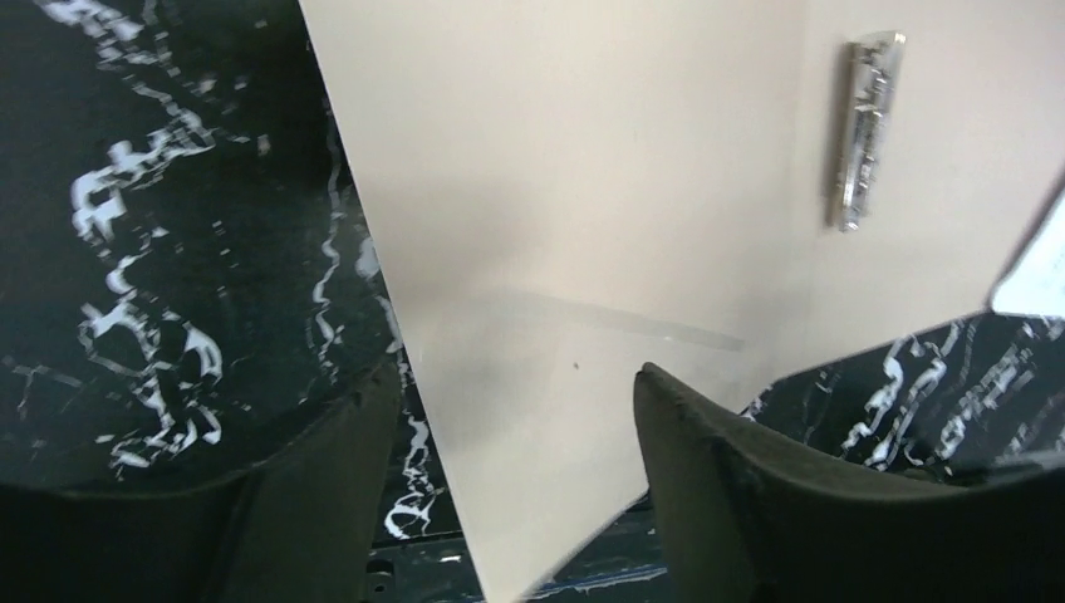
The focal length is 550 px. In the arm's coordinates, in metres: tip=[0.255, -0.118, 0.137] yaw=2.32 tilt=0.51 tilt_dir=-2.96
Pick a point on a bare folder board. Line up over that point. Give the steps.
Bare folder board: pixel (589, 138)
Where the gripper would land: (443, 235)
Gap right in the image: about 0.070 m
Gap up in the image: about 0.041 m
Image right, in the arm's axes = (cos(yaw), sin(yaw)) = (cos(2.32), sin(2.32)) = (-0.681, 0.732)
Image up, in the arm's axes = (-sin(yaw), cos(yaw)) = (-0.732, -0.681)
Move = gap right * image right + gap up * image up = 0.070 * (-0.681, 0.732) + 0.041 * (-0.732, -0.681) = (-0.078, 0.023) m
Goal = tip + move = (0.255, -0.118) + (-0.078, 0.023) = (0.177, -0.095) m
Length of the move = sqrt((-0.078)^2 + 0.023^2) = 0.081 m
Lined up already (within 0.02 m)? 0.081 >= 0.02, so no
